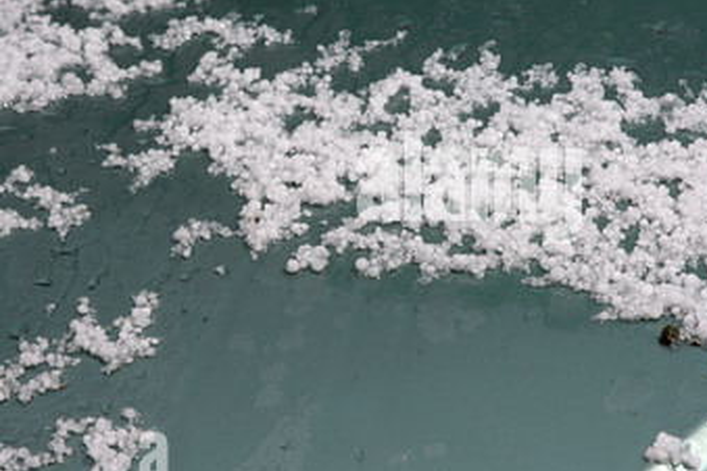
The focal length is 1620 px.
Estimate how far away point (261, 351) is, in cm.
80.8
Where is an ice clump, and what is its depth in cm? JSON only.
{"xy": [197, 234], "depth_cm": 85.0}
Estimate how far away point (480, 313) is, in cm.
82.1
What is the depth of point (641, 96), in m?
0.915
